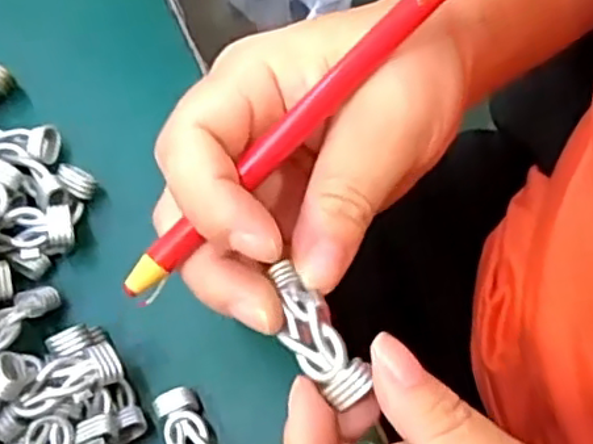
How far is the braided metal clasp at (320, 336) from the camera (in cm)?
21.2
